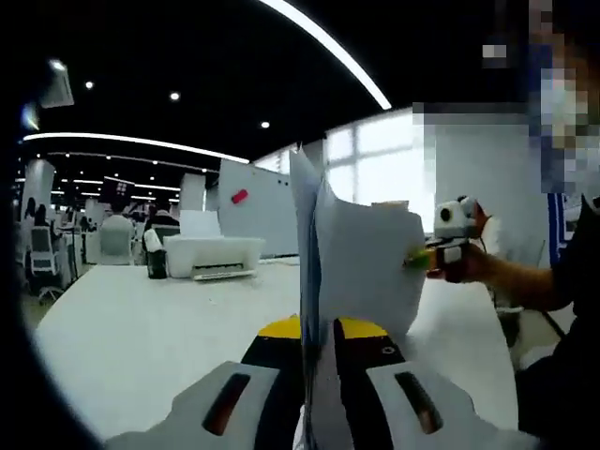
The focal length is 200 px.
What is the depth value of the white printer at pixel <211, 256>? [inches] 26.8 in
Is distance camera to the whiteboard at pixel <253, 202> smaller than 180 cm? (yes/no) yes
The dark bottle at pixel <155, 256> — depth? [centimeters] 51.9 cm
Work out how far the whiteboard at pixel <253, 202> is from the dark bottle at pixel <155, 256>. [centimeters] 76.3 cm
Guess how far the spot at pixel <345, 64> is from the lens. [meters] 1.481 m
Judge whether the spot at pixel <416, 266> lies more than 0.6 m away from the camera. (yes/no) no
